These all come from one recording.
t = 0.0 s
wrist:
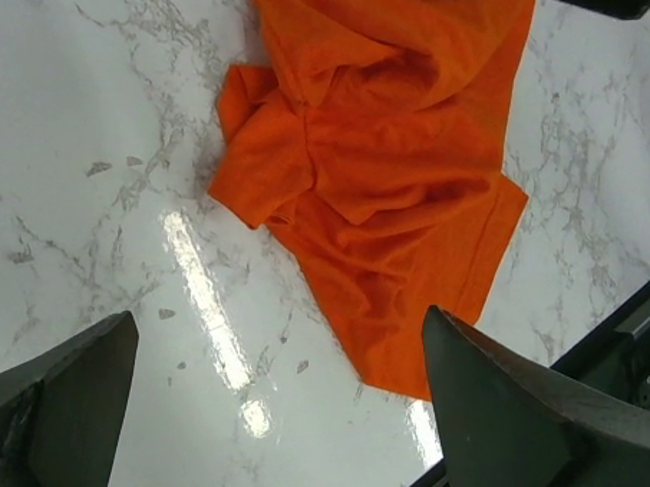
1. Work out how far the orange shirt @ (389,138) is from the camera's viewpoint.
384 mm
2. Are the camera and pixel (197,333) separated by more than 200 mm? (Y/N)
Y
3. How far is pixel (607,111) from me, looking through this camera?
570 mm
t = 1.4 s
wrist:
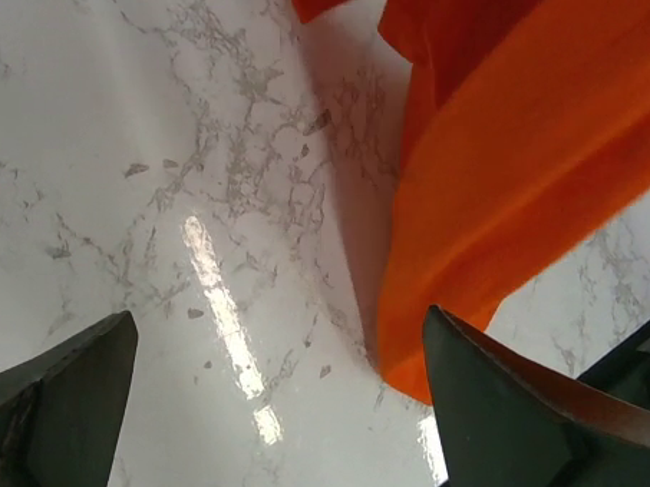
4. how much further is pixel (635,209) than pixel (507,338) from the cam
94 mm
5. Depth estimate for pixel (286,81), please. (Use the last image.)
364 mm
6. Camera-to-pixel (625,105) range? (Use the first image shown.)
587 mm
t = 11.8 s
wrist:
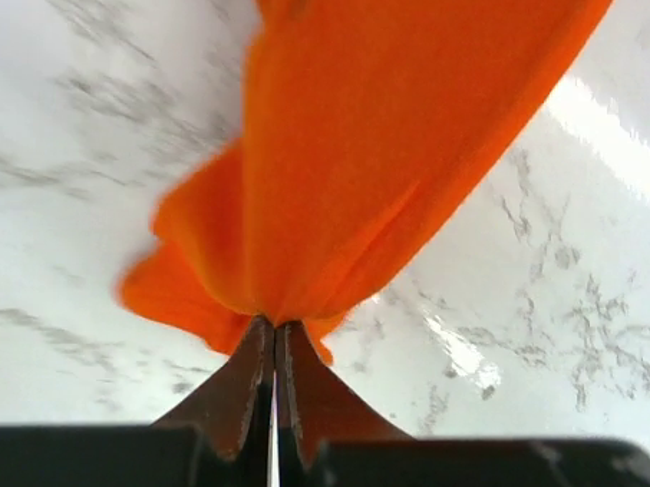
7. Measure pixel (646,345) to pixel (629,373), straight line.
19 mm
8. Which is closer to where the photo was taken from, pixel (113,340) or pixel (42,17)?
Pixel (42,17)
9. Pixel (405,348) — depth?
343 mm
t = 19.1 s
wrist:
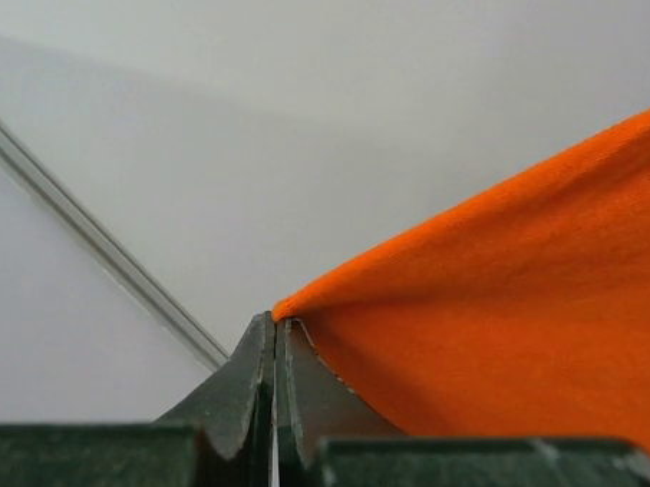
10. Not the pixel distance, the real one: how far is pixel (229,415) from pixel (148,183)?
669 mm
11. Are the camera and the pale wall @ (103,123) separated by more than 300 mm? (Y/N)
Y
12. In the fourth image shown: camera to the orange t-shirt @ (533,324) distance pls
160 mm
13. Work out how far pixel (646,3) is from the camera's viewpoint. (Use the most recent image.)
695 mm
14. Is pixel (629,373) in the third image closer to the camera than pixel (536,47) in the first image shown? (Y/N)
Y
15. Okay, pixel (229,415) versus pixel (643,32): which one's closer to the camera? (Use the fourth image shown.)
Pixel (229,415)
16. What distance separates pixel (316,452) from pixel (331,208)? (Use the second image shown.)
169 mm
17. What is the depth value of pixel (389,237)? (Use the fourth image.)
797 mm
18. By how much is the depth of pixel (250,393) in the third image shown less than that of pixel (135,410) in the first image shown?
226 mm
